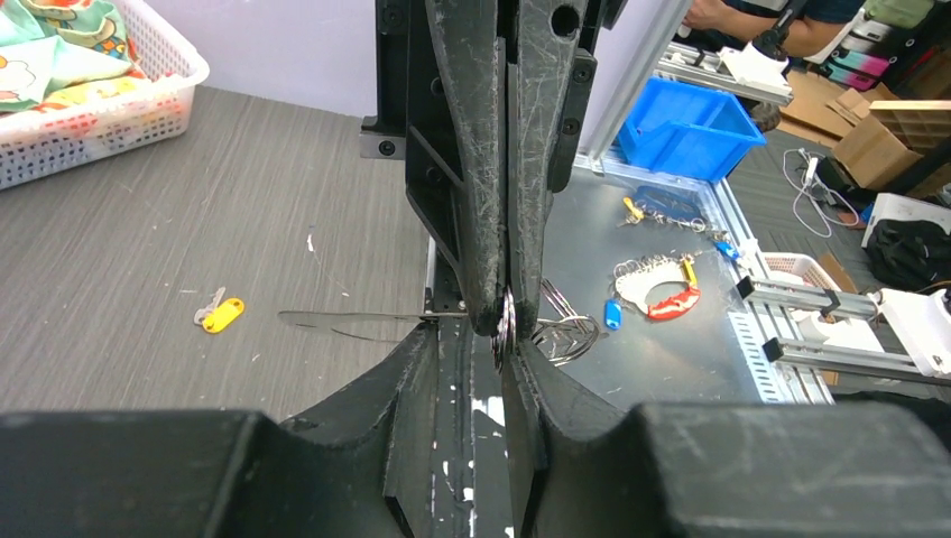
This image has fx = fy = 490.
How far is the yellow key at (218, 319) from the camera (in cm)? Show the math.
Actual size ~ 4.6 cm
Edges: (207, 330), (240, 300)
Size in pixels = sqrt((240 - 207)**2 + (330 - 300)**2) = 45 px
Depth = focal length * actual size / size in pixels = 490 * 4.6 / 45 = 50.1 cm
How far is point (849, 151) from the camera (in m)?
2.884
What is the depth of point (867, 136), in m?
2.772
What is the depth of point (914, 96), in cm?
364.0
